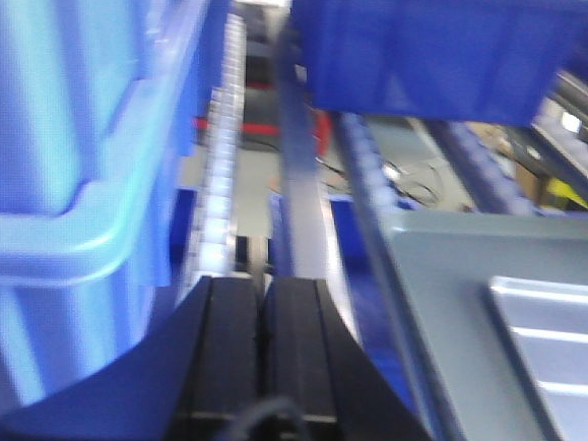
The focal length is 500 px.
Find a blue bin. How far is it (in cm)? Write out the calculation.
Pixel: (451, 51)
Endpoints: (303, 53), (567, 53)
Apparent span = 567 − 303 = 264 px
Physical span ≈ 31.6 cm
Depth = focal length × physical span / apparent span = 500 × 31.6 / 264 = 59.8 cm
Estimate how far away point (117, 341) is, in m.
0.259
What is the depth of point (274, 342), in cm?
8.9
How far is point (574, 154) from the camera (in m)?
0.653
